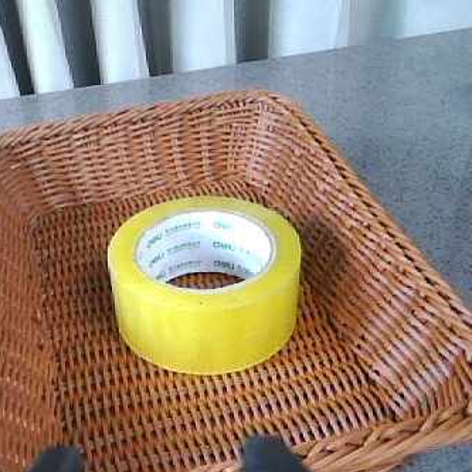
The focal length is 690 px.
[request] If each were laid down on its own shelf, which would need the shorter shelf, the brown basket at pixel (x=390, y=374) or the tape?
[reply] the tape
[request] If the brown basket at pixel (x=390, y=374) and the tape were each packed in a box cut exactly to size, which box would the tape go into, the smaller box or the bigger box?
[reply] the smaller box
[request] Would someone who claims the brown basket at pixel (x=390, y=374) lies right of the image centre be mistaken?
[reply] no
